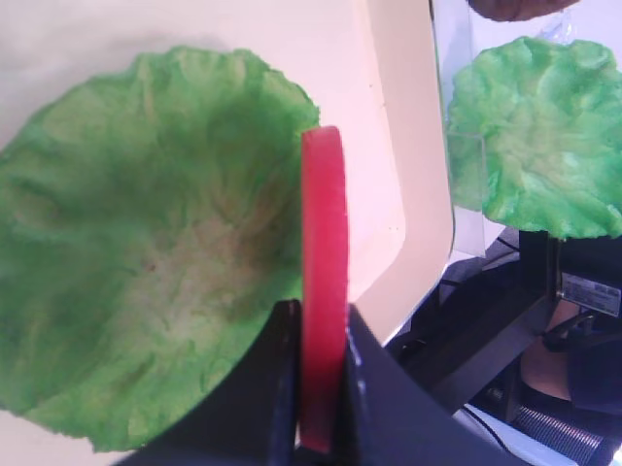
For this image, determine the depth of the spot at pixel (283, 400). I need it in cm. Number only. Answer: 7.6
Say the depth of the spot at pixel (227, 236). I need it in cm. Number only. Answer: 15.2
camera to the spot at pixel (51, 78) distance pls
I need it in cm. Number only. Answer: 12.5
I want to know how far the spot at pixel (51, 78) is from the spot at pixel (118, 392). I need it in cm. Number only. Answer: 9.0
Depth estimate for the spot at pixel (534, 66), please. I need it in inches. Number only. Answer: 9.0
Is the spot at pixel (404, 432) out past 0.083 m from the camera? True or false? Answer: false
